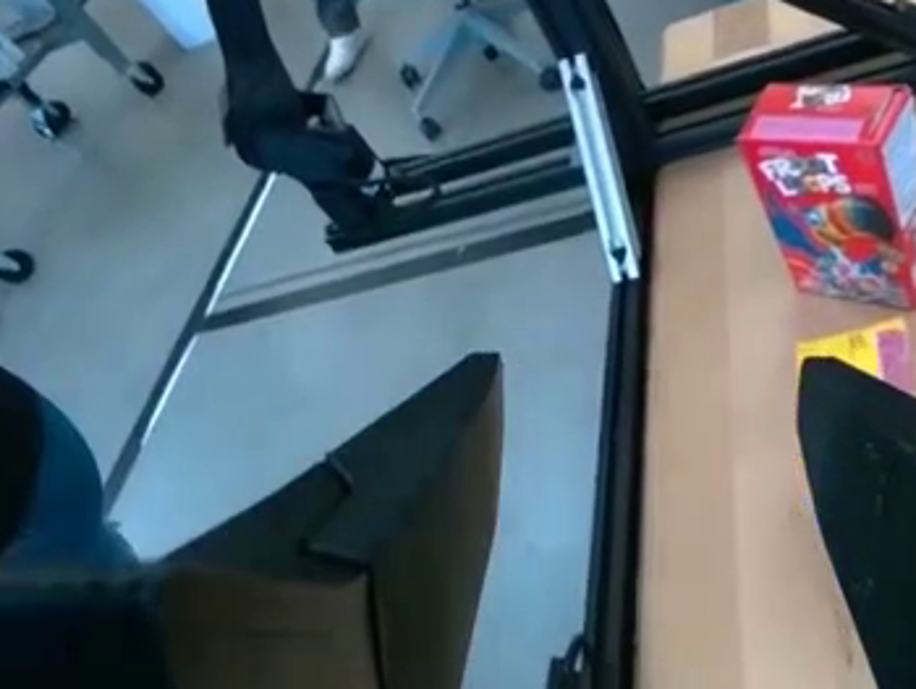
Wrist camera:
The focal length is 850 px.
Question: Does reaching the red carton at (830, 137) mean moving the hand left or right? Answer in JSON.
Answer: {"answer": "right"}

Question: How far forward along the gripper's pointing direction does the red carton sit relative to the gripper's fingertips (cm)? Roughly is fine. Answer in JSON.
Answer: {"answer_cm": 29}

